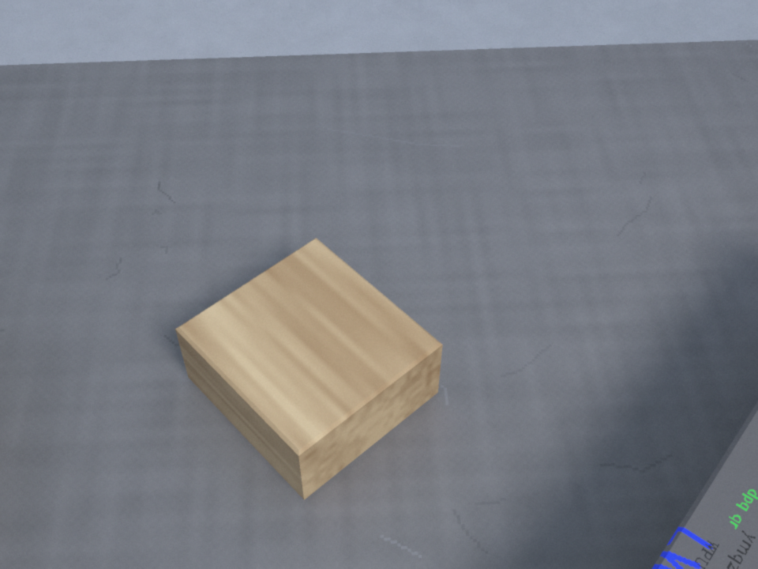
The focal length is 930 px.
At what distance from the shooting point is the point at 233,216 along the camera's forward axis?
0.823 feet

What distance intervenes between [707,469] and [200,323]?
0.115 m

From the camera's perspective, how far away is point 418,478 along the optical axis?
201mm

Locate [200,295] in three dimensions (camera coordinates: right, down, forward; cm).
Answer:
(-4.5, 0.3, 23.3)

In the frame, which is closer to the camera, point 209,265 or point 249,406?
point 249,406

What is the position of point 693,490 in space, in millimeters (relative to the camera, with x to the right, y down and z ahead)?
(67, 44, 199)

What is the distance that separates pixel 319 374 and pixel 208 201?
81 mm

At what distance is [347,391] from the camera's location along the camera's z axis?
19.1 centimetres

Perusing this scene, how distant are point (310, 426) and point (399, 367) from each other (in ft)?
0.075

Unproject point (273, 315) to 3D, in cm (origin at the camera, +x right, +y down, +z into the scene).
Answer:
(-2.3, 0.7, 20.4)

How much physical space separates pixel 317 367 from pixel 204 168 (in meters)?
0.092

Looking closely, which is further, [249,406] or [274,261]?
[274,261]

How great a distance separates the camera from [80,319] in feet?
0.748

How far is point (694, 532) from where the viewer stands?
0.151 m

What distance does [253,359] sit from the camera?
0.196 m

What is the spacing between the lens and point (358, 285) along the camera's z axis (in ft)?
0.687

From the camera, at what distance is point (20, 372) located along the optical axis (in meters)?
0.218

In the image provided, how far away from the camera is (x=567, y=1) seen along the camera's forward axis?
157.3 centimetres

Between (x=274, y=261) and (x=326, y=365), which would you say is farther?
(x=274, y=261)

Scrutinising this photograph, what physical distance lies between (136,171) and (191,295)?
0.050 metres

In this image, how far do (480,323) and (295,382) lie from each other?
56mm
